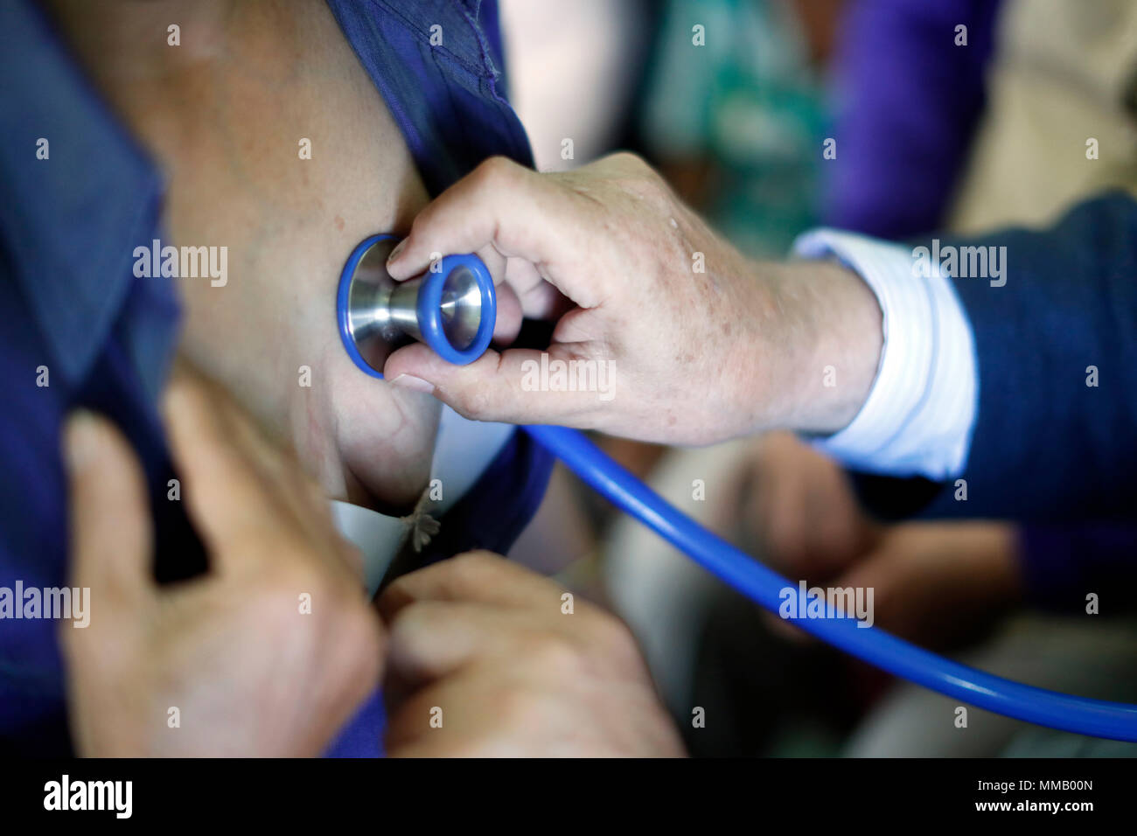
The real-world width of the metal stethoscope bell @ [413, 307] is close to 0.042 metres.
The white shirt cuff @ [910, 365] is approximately 0.086 metres in width.
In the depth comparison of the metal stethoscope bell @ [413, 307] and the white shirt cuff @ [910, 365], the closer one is the metal stethoscope bell.
